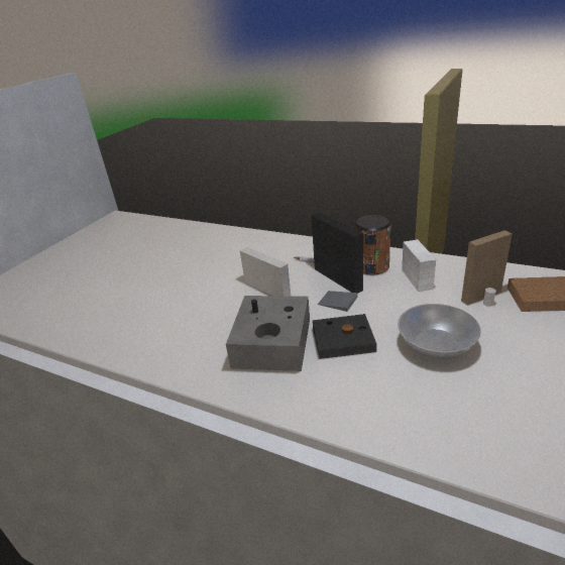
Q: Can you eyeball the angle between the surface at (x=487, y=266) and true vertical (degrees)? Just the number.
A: 0
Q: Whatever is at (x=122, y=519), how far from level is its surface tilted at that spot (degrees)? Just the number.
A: 90
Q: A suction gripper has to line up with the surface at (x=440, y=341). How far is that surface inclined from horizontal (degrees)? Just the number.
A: 0
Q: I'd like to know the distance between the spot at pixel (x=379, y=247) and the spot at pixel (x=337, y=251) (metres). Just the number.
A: 0.093
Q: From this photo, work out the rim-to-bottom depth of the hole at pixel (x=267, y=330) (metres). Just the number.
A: 0.026
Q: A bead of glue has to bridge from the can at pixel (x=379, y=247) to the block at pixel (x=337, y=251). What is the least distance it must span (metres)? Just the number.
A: 0.040
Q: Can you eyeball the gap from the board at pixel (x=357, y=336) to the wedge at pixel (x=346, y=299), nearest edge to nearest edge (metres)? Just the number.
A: 0.038
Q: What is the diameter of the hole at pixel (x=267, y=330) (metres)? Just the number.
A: 0.043
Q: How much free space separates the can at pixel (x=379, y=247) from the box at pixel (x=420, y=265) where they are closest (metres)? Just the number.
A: 0.027
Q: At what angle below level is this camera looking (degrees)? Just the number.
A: 32
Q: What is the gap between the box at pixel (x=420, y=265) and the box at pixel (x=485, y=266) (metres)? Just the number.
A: 0.062
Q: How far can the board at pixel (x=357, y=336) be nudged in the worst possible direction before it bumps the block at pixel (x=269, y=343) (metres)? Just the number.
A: 0.008
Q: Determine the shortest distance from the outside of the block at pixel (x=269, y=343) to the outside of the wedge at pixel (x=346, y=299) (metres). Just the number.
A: 0.049
